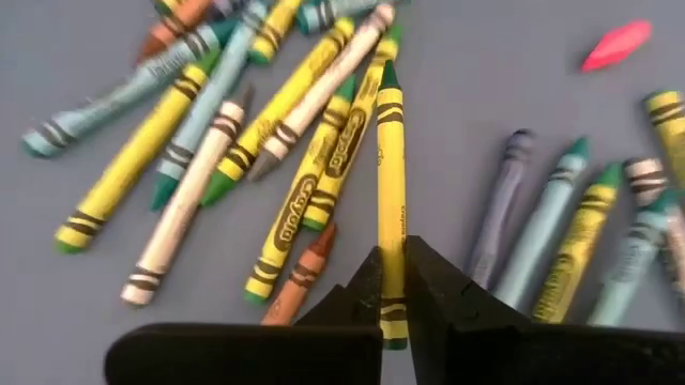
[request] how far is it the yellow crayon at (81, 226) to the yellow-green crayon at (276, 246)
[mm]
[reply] 67 millimeters
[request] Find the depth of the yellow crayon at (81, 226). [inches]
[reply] 4.6 inches
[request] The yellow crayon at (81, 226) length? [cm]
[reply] 9.1 centimeters
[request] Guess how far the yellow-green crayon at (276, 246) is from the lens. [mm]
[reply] 119 millimeters
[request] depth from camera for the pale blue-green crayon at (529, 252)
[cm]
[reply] 12.2 centimeters
